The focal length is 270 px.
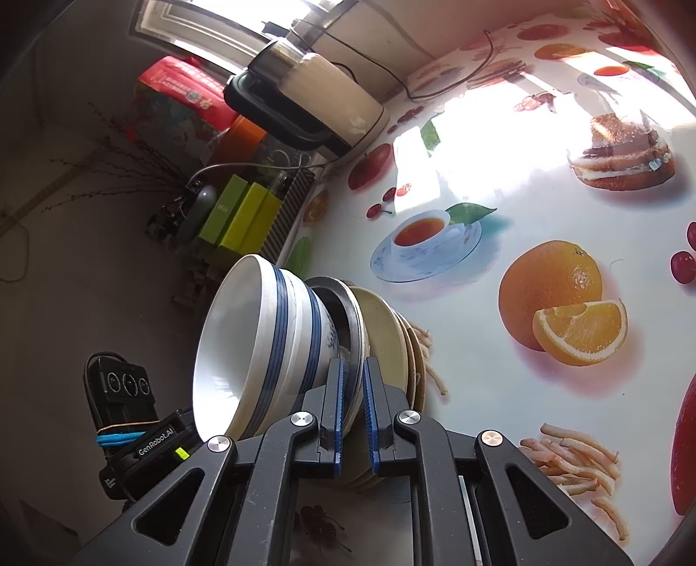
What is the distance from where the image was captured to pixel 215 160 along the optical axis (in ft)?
1.648

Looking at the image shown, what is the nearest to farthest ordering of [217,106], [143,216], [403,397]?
1. [403,397]
2. [217,106]
3. [143,216]

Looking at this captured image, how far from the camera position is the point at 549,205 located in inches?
5.03

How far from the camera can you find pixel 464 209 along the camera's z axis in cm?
18.5

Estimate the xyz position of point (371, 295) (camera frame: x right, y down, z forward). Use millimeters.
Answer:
(15, 0, 177)

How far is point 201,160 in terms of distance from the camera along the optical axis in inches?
20.97

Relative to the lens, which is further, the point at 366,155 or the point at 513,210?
the point at 366,155

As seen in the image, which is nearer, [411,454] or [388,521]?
[411,454]

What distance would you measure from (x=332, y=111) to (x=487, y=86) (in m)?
0.229

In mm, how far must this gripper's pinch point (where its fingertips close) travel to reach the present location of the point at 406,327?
52

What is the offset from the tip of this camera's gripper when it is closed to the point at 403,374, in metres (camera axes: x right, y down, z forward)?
(0.028, 0.005, 0.005)

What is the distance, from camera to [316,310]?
0.131m

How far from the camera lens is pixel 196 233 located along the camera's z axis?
50.4 centimetres

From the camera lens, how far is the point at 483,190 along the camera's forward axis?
176mm

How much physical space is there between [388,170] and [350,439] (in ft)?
0.946

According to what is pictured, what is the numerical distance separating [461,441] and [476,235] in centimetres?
14.5

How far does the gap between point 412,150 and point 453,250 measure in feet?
0.548

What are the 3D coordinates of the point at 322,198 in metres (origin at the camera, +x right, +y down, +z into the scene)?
(-0.041, -0.158, 0.415)

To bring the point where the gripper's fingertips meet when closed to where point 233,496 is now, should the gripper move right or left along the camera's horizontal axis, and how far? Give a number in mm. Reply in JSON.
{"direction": "left", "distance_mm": 33}

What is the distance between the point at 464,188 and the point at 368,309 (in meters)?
0.128

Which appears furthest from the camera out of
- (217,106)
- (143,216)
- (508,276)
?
(143,216)

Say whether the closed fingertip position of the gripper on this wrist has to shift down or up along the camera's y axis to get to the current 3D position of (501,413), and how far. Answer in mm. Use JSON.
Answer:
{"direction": "down", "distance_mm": 25}

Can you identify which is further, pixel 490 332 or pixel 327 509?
pixel 327 509

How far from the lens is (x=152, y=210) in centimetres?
81.3

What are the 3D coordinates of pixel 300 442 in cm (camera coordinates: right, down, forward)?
(-1.4, 4.4, 7.1)

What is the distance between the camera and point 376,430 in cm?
7.2

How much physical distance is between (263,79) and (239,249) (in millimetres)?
308
